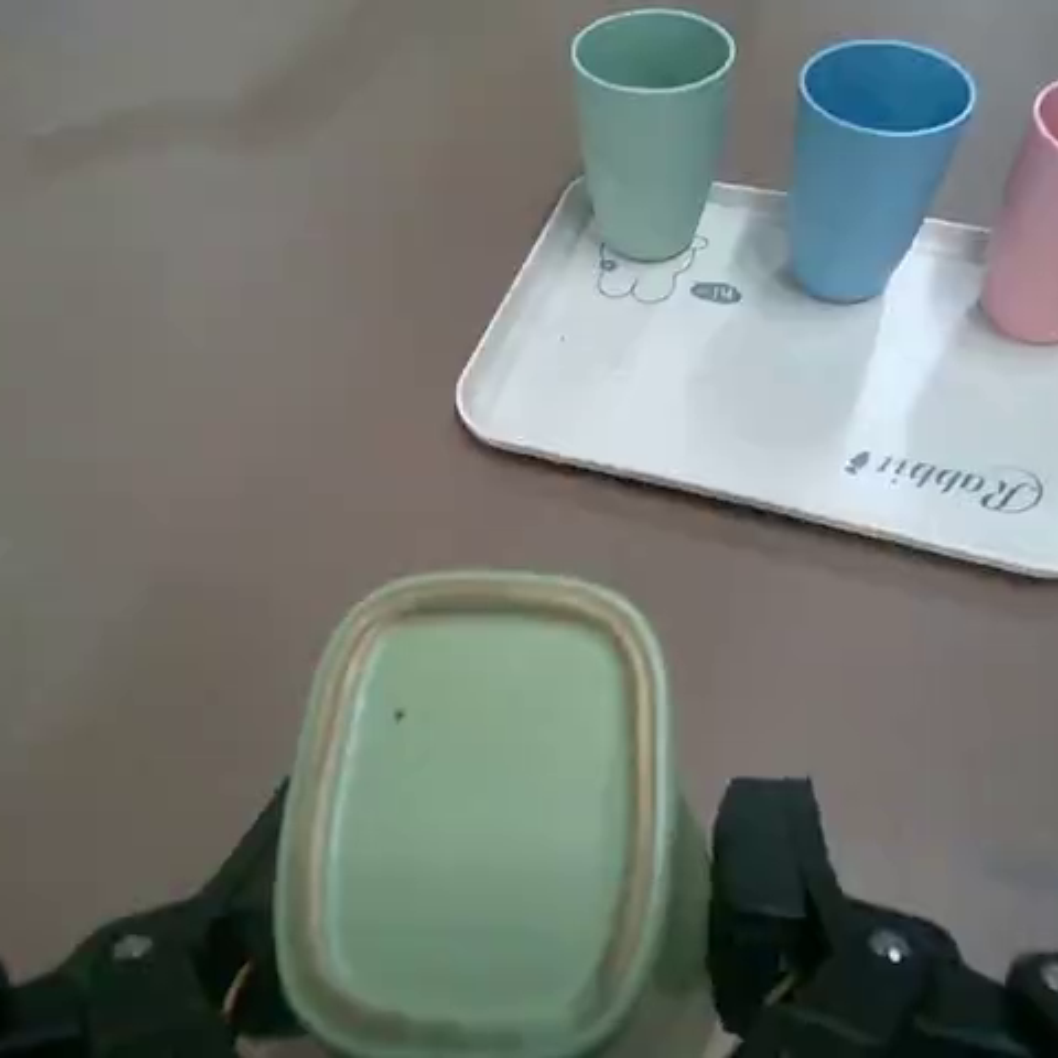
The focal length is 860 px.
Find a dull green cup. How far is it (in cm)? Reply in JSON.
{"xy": [651, 67], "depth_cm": 44.0}
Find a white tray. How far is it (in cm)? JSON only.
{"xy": [887, 417], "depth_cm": 41.0}
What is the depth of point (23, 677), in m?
0.345
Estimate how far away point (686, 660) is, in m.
0.343
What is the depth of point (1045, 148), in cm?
35.8
